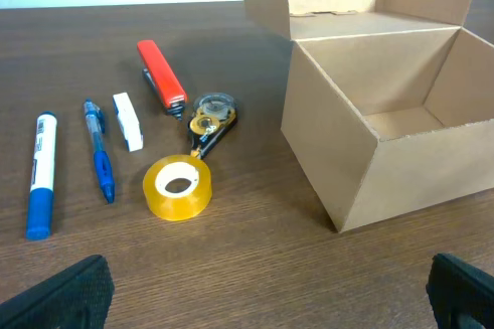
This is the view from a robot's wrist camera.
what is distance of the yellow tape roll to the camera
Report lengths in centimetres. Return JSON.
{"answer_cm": 25.1}

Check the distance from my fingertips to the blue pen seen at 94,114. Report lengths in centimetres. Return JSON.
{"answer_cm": 29.7}

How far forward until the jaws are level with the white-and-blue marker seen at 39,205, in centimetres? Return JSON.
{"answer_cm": 12.9}

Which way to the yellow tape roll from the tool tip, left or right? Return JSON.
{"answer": "left"}

